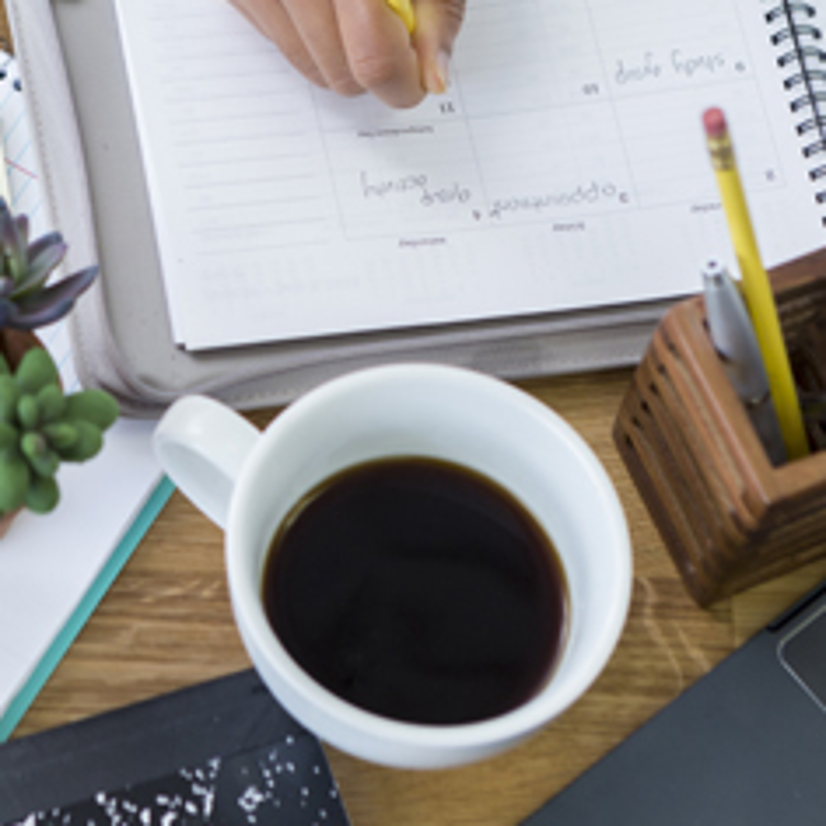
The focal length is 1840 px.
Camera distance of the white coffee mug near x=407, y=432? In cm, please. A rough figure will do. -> The depth is 51 cm.
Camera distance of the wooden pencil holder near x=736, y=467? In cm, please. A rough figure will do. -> The depth is 48 cm.
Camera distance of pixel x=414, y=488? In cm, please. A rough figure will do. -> The depth is 51 cm.
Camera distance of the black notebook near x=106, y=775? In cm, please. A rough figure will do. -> The depth is 52 cm.
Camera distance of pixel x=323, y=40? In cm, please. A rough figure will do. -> The depth is 58 cm.
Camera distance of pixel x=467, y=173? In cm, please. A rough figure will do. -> The depth is 59 cm.
